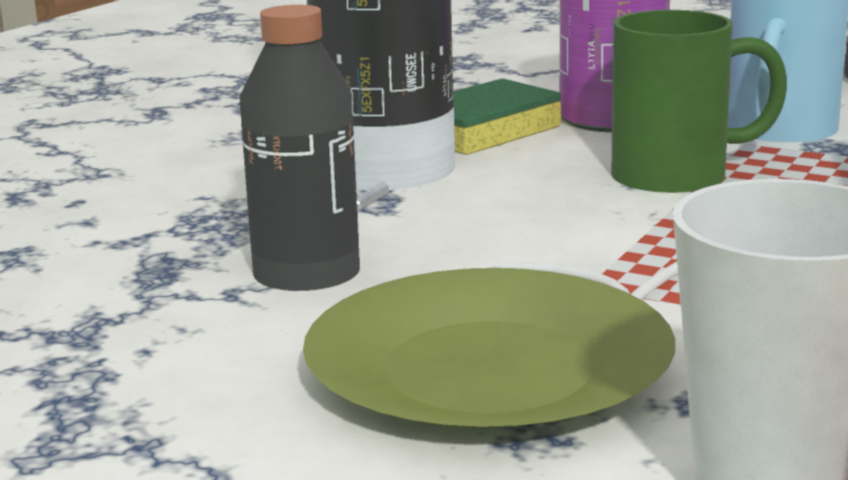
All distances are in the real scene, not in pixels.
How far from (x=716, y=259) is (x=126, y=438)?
0.261m

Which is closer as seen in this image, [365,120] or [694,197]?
[694,197]

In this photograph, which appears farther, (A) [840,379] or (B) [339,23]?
(B) [339,23]

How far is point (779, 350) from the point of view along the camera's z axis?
1.586 feet

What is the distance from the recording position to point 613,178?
2.924 feet

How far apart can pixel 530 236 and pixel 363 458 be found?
0.837ft

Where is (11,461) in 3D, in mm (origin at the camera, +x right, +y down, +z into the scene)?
(-166, 89, 586)

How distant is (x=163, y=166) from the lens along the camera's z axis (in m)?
0.941

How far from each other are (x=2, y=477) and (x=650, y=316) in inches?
11.36

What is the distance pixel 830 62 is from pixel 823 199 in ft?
1.410

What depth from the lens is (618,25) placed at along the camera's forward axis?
858 mm

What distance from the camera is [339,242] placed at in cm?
74.0

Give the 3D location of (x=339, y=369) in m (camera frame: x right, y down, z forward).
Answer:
(-0.036, 0.056, 0.626)

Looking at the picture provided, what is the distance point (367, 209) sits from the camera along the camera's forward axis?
85.3cm

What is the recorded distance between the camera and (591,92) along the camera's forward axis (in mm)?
972

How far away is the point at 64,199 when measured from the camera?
88.6cm

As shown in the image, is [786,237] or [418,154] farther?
[418,154]

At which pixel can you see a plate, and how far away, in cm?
[489,346], 66.4 cm
